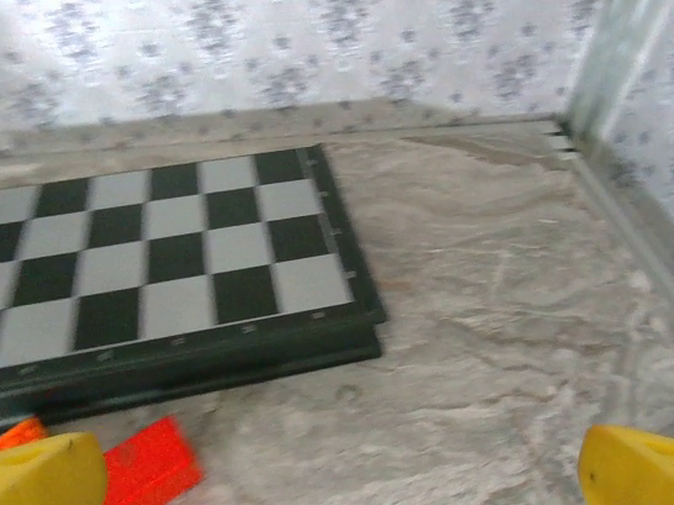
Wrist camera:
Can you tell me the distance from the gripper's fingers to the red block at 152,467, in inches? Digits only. 7
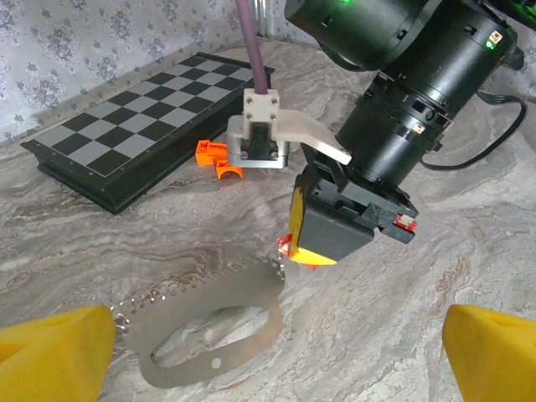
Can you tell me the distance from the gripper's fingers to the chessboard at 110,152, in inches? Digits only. 15
